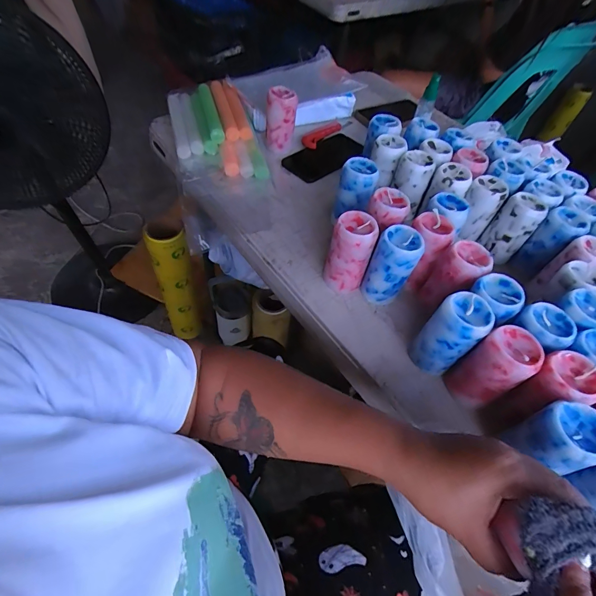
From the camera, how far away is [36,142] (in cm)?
78.0

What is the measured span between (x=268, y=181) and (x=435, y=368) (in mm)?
380

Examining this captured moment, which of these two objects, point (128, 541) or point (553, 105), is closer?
point (128, 541)

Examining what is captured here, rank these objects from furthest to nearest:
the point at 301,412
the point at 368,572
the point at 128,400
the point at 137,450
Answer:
the point at 368,572, the point at 301,412, the point at 128,400, the point at 137,450

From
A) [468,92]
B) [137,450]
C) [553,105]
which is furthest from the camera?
[553,105]

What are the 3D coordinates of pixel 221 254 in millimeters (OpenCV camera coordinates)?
(-184, -104, 859)

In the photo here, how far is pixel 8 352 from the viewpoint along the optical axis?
0.603 ft

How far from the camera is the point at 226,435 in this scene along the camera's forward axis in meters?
0.309

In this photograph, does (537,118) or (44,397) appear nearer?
(44,397)

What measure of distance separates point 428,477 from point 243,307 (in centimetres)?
78.5

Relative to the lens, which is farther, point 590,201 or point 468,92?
point 468,92

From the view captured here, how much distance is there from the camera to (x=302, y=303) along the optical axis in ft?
1.483

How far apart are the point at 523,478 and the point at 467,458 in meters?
0.035

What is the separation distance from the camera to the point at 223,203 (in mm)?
539

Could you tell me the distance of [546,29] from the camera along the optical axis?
1.008 meters

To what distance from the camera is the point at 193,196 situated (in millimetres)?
540

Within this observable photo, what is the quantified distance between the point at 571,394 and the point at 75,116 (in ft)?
3.291

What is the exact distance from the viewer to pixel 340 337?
0.432 metres

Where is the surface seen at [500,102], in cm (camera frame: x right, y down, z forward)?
(71.2, -68.7, 126.1)

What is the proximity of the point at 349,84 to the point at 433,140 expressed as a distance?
279 millimetres

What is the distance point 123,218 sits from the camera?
5.048ft

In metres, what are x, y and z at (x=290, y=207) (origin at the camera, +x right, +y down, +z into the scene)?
(-0.011, -0.140, 0.556)

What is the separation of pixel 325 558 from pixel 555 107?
2.195 m
